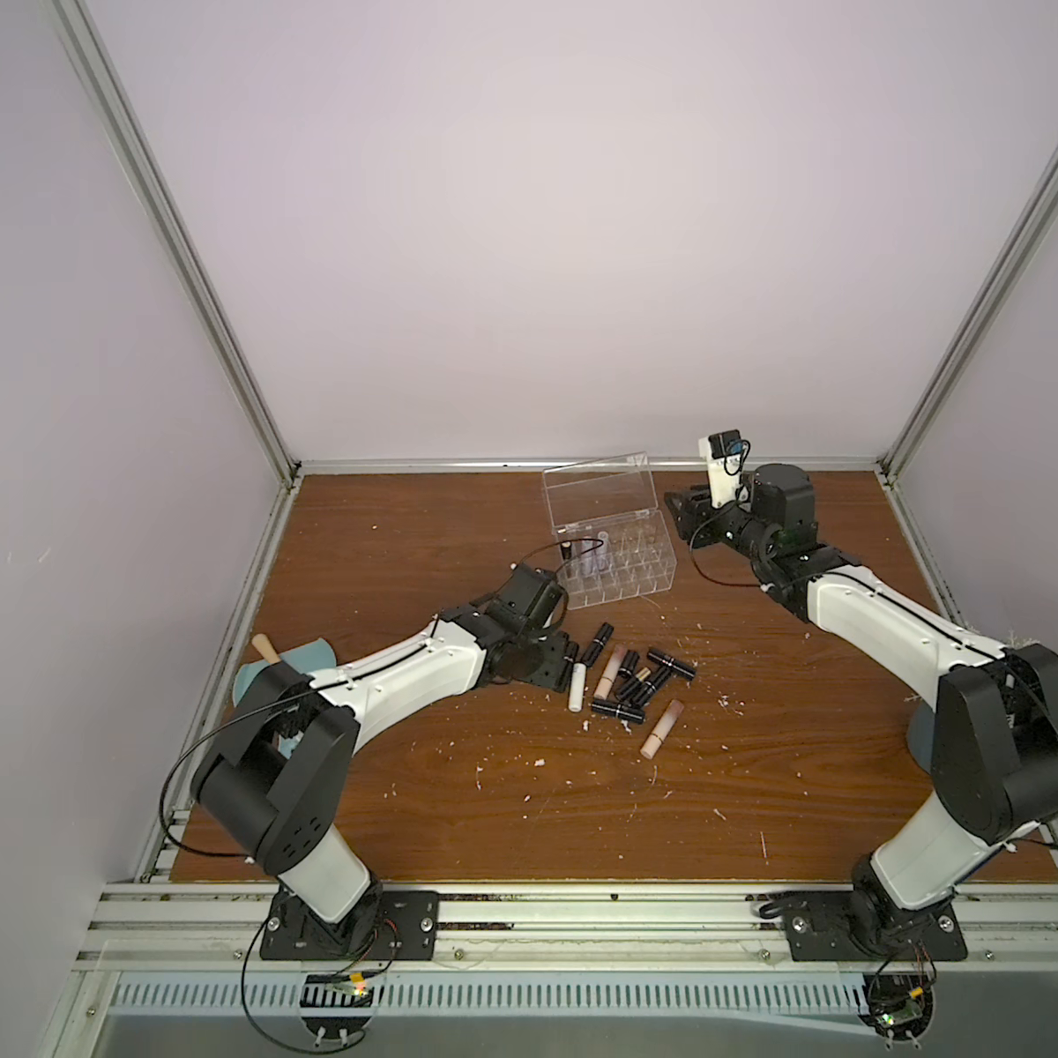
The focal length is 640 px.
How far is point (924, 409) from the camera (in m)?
1.137
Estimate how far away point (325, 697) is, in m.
0.486
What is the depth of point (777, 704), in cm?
93.0
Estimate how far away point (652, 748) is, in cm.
87.1
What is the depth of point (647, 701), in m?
0.919
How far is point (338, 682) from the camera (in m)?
0.503
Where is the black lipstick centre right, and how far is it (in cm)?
(639, 699), 91.7 cm
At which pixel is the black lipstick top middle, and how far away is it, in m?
(605, 632), 0.987 m
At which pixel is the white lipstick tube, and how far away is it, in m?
(577, 689), 0.931 m
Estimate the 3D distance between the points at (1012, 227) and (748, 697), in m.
0.774
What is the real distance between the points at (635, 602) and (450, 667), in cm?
50.5
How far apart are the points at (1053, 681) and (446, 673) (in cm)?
48.3
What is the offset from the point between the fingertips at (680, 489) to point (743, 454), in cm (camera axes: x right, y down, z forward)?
5.1, -3.6, -12.9
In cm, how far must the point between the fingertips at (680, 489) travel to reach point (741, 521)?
14.6
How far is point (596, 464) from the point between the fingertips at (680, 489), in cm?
18.1
